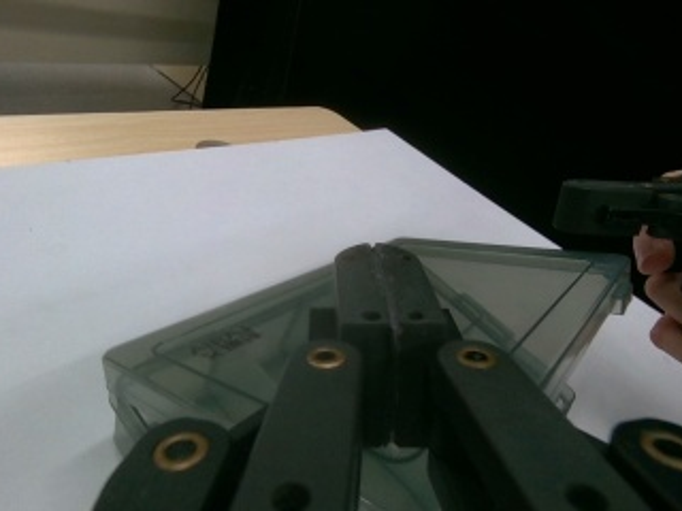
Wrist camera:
From the viewpoint of this photo, the point at (x=180, y=79) is 204 cm away.
The estimated distance from the point at (x=9, y=282) to the point at (x=50, y=169) is 11 cm.
Relative to the camera, the point at (x=9, y=282) sits at a depth of 22 cm.
The camera sees the point at (x=399, y=99) at a depth of 116 cm.
